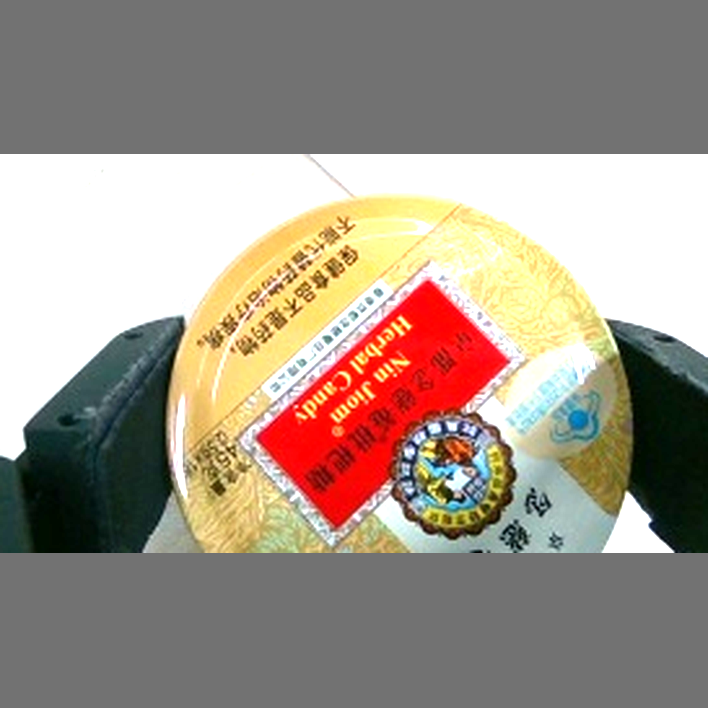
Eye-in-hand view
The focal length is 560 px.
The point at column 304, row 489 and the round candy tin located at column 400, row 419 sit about 0.6 inches from each other.
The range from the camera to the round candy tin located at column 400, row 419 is 3.1 inches.
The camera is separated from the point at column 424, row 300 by 3.2 inches.
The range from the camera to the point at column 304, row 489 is 3.1 inches.
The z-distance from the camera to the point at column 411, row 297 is 3.2 inches.
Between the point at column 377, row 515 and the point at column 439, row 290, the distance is 1.3 inches.
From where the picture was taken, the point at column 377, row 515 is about 3.1 inches away.
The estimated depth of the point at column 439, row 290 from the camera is 3.2 inches.
